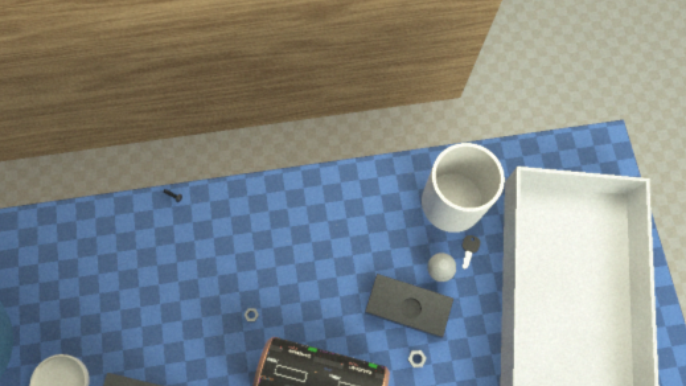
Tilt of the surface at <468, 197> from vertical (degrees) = 90
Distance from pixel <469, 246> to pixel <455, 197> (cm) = 5.6
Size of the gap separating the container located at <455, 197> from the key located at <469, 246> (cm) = 0.7
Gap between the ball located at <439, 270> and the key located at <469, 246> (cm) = 1.3
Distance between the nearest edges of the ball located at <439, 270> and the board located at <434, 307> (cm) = 1.2
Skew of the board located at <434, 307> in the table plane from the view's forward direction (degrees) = 75
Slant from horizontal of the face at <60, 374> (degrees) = 0
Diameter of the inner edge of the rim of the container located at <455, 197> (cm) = 6.4
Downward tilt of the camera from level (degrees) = 72
